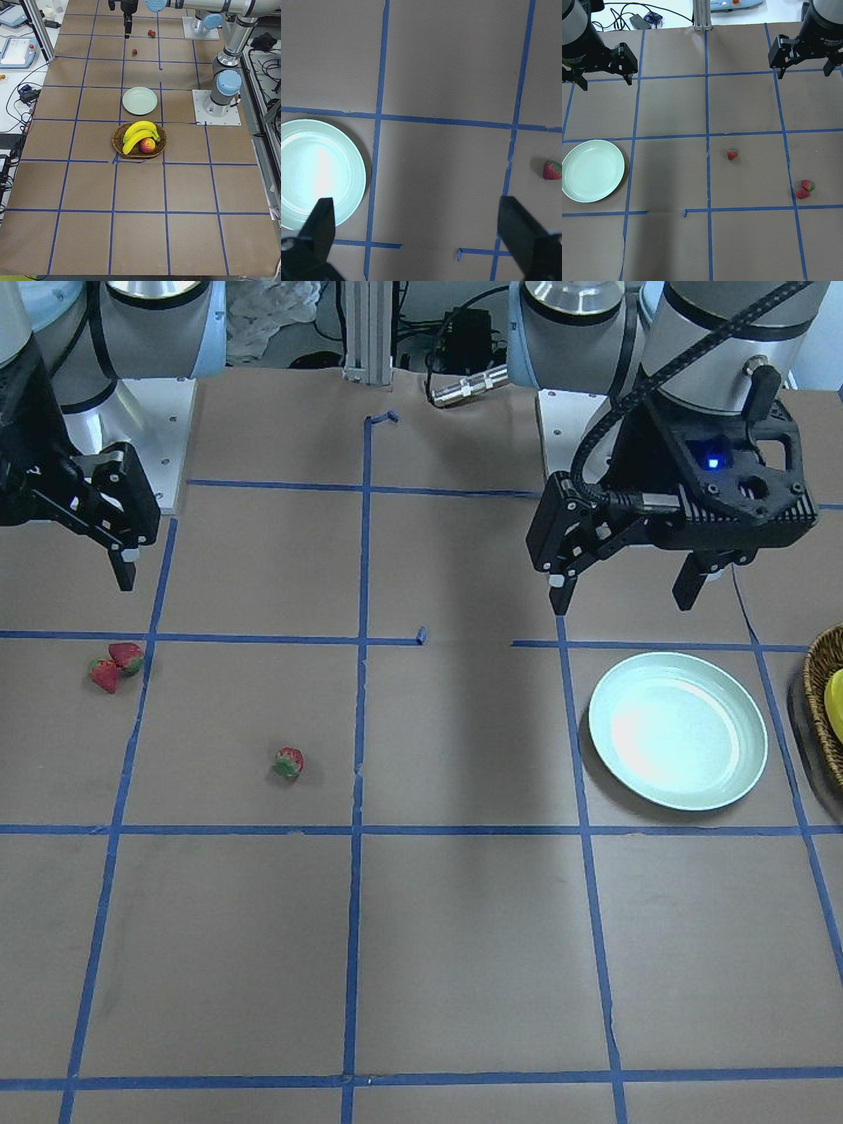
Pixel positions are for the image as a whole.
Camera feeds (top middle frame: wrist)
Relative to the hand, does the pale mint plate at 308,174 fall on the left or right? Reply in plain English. The pale mint plate at 308,174? left.
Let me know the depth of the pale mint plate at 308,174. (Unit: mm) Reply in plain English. About 482 millimetres from the camera.
